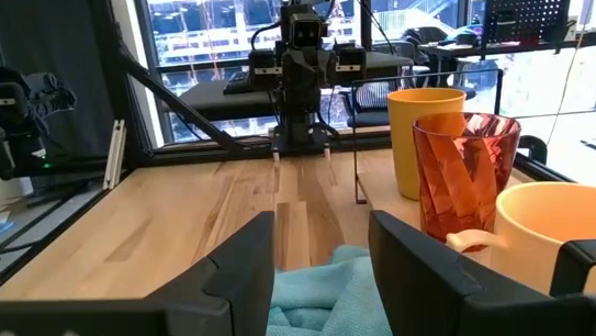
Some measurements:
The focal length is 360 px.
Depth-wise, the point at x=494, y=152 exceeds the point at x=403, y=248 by 20.0 cm.
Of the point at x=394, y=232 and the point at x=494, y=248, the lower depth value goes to the point at x=394, y=232.
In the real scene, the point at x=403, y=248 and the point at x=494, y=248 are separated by 16.1 cm, point to point.
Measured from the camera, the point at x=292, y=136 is 76.3 cm away.
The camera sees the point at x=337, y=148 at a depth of 78.0 cm.
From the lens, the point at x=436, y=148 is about 29.9 cm away.
